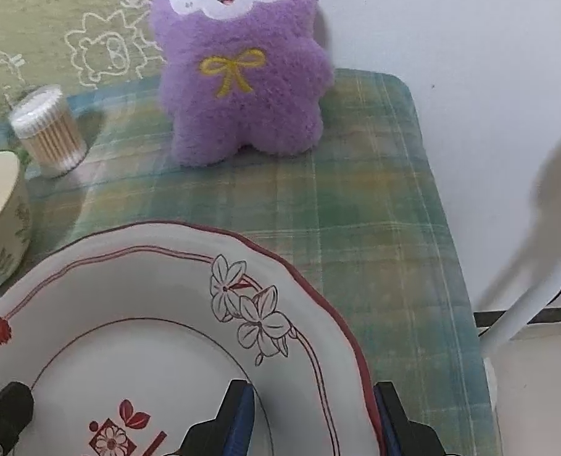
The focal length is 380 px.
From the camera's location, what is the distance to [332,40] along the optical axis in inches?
14.25

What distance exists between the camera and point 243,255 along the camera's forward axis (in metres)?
0.129

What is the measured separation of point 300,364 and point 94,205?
0.245 meters

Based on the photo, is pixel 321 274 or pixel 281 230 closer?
pixel 321 274

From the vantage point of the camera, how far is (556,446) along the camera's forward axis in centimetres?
66.4

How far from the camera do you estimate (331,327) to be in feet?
0.350

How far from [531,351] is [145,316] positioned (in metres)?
1.062

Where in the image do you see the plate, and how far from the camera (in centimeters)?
(140, 293), 14.1 centimeters

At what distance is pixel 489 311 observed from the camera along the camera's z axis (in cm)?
82.7

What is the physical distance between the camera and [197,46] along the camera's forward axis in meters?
0.248

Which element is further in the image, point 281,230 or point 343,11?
point 343,11

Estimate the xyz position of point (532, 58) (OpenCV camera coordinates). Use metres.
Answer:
(0.280, -0.213, 0.340)

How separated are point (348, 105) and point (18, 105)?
307 millimetres

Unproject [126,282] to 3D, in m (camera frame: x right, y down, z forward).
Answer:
(-0.061, 0.020, 0.142)

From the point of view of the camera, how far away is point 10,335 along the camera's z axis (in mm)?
128

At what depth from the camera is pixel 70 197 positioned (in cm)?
29.6

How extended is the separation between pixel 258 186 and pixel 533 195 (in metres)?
0.479

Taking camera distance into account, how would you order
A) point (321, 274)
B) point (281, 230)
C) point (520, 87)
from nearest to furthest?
point (321, 274), point (281, 230), point (520, 87)
